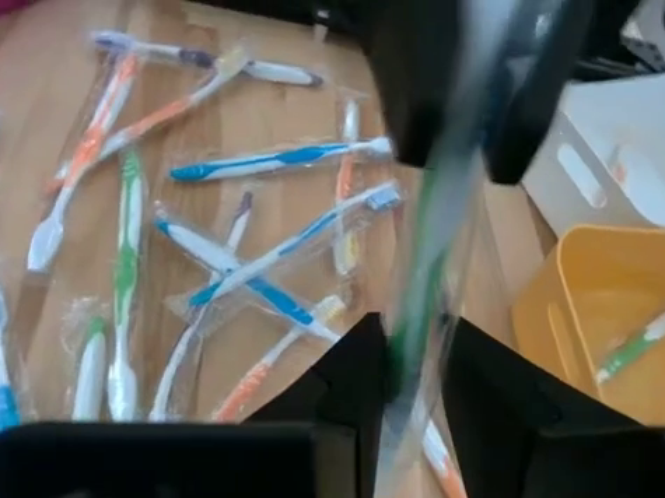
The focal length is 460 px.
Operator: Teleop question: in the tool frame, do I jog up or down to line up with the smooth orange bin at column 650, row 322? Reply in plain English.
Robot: For pointing at the smooth orange bin at column 650, row 322, the required vertical shift in the tool frame is down.
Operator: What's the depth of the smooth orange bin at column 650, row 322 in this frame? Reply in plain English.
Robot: Seen from the camera, the smooth orange bin at column 650, row 322 lies at a depth of 36.8 cm.
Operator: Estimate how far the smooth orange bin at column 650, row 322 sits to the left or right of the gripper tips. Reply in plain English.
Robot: Laterally, the smooth orange bin at column 650, row 322 lies away from the gripper tips by 21.7 cm right.
